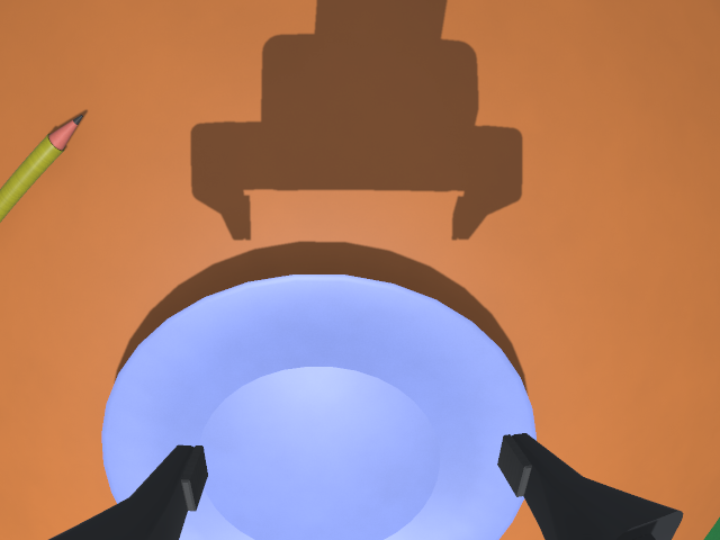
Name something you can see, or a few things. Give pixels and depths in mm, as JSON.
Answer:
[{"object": "marker", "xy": [8, 198], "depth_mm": 176}, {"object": "plate", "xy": [323, 414], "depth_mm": 222}]

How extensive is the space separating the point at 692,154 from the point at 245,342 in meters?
0.285

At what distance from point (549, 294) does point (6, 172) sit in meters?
0.308

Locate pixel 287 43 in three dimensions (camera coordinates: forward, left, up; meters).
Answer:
(0.187, 0.033, 0.107)

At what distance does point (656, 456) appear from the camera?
260 mm

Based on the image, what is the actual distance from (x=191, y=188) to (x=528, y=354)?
0.197 meters

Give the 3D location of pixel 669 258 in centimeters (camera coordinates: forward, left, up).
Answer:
(22.7, -19.3, 0.7)

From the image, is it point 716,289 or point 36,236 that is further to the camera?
point 716,289

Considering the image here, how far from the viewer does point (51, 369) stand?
209 mm

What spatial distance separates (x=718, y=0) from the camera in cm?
19.6

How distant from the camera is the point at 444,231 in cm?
21.2

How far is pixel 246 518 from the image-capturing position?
0.766ft

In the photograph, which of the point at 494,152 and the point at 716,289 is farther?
the point at 716,289

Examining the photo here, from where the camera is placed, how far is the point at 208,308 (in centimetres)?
18.7

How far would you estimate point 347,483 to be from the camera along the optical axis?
9.15 inches

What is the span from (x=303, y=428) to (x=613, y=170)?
220mm

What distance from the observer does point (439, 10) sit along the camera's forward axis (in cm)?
18.9
